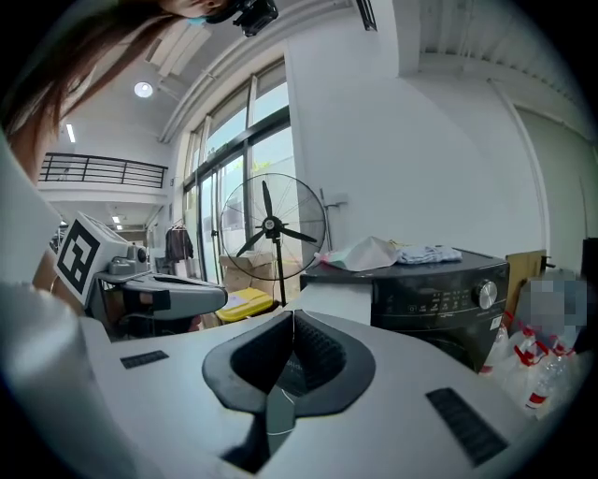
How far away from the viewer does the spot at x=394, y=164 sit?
802 mm
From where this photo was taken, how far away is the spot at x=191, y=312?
110 mm
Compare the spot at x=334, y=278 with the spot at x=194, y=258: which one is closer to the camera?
the spot at x=334, y=278
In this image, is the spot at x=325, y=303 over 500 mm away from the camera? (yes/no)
no
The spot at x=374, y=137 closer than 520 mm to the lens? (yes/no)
no
